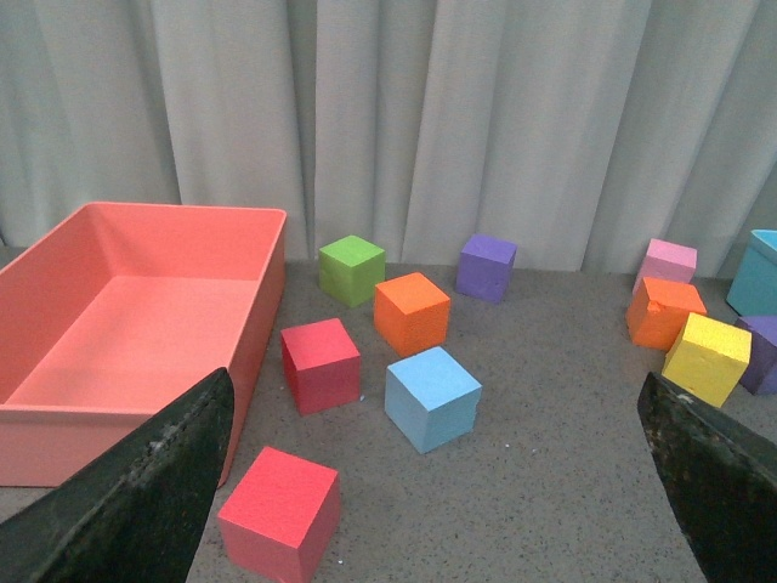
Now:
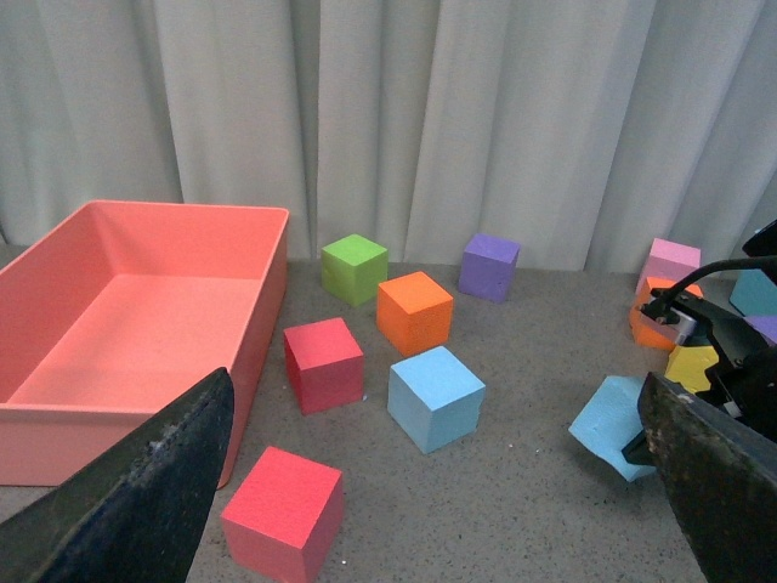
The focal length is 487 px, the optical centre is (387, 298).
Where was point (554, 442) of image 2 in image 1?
[550, 442]
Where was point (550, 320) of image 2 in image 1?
[547, 320]
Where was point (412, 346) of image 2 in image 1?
[409, 347]
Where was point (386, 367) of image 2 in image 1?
[383, 367]
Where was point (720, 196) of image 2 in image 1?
[716, 196]
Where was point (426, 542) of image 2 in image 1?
[422, 541]
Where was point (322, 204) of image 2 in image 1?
[319, 205]
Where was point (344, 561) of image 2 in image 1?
[340, 561]
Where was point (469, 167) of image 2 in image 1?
[466, 168]
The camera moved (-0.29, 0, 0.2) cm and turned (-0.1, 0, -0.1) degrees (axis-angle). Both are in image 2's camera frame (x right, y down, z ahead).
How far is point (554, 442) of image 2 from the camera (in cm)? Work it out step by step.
Same point in image 1: (550, 442)
Lens distortion: small
Without the rotation = (550, 442) rotated by (0.1, 0, 0.1) degrees = (550, 441)
Parallax in x = 550 - 554 = -4 px, too small to triangulate
Estimated depth ~ 44.8 cm
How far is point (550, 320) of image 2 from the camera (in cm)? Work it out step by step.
Same point in image 1: (547, 320)
Lens distortion: small
Without the rotation = (547, 320) rotated by (0.1, 0, 0.1) degrees = (547, 319)
Parallax in x = 547 - 550 = -3 px, too small to triangulate
Estimated depth ~ 61.5 cm
